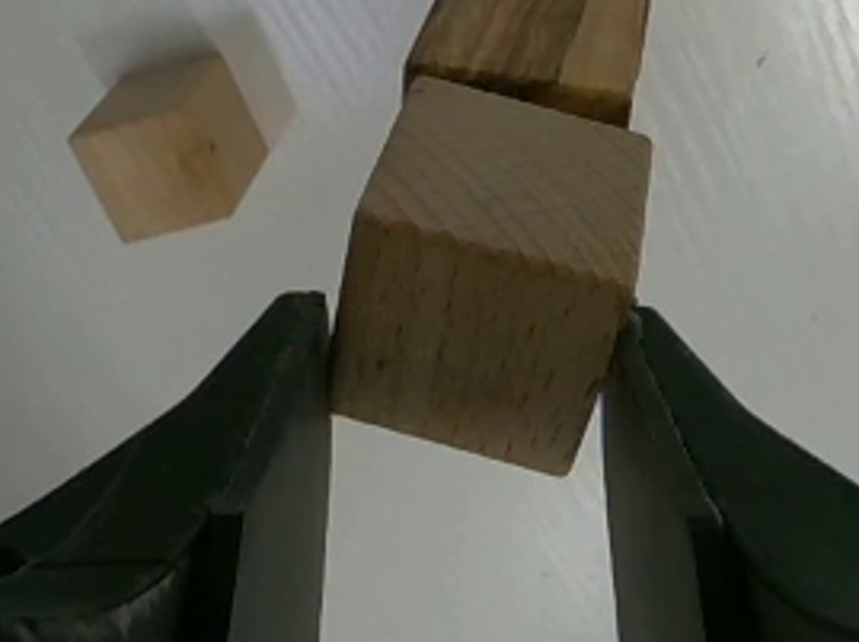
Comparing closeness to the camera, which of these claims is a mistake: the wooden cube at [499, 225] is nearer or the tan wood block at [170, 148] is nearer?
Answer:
The tan wood block is nearer.
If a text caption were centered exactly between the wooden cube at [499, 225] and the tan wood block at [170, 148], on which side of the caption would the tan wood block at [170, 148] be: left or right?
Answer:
Left.
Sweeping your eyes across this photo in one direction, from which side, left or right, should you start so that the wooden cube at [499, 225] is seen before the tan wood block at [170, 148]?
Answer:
Right.
